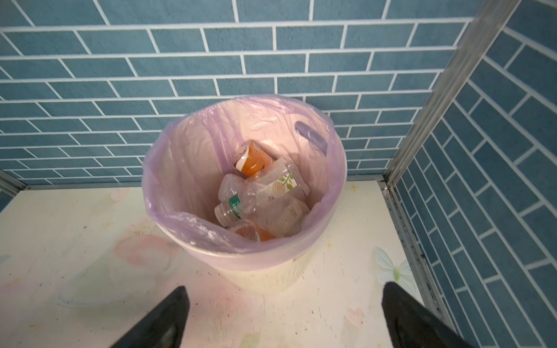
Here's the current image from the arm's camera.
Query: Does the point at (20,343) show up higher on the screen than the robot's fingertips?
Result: No
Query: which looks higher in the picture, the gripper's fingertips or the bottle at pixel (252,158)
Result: The bottle at pixel (252,158)
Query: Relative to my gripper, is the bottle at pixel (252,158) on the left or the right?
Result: Left
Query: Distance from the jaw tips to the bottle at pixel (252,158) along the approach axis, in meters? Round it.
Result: Approximately 0.29 meters
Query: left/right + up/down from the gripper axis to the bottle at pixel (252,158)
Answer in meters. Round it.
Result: Left by 0.06 meters, down by 0.05 meters
